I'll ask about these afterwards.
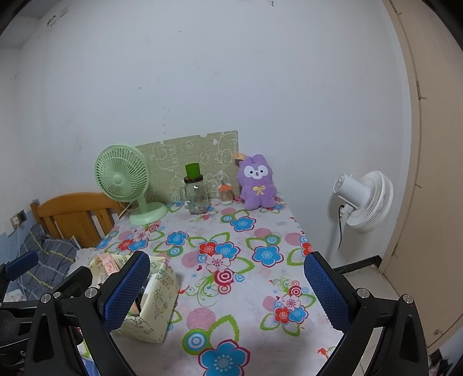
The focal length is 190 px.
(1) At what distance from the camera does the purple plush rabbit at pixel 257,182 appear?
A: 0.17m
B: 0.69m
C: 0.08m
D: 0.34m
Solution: B
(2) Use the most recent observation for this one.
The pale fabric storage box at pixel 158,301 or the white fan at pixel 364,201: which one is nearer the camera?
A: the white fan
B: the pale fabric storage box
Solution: B
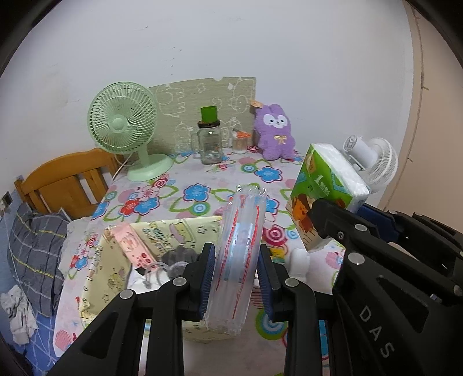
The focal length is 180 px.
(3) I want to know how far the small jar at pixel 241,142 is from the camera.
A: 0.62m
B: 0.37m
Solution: A
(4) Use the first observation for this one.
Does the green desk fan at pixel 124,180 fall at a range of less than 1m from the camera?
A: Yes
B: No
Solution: A
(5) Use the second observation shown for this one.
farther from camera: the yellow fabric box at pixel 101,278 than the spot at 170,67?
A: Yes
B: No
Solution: B
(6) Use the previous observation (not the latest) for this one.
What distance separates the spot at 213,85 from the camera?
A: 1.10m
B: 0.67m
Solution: B
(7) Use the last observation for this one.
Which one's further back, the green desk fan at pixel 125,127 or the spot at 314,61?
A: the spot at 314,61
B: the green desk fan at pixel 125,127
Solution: A
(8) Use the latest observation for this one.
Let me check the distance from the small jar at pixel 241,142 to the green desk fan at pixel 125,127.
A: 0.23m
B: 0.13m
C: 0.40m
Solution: C
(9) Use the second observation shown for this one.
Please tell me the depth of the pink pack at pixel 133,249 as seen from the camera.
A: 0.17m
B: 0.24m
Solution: B
